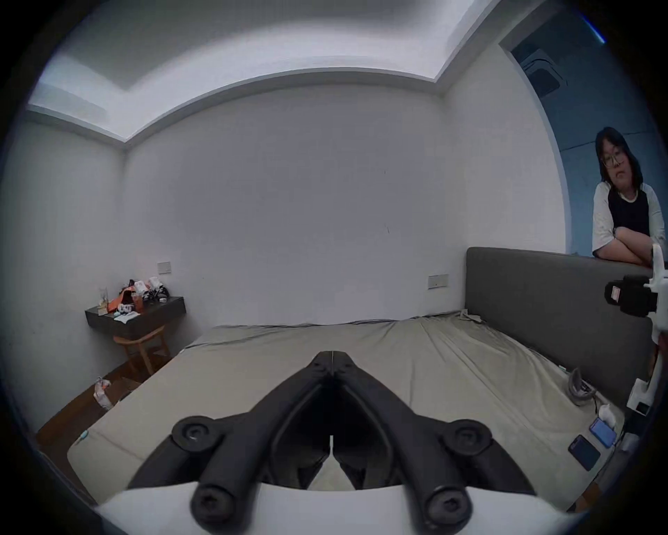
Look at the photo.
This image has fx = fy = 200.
Q: The spot at (473,250) — depth? Roughly is fine.
A: ~1.2 m
Q: In this picture, how far from the camera is the spot at (376,272)? Roughly is fine.
A: ~1.3 m
Q: Depth to the spot at (382,279), please. Roughly is fine.
A: ~1.3 m
Q: Taking 2 m as the threshold, is the spot at (158,263) beyond it from the camera? (yes/no)
A: no
Q: what is distance between the spot at (158,263) and the spot at (376,272)
Roughly is fine.
A: ~1.8 m
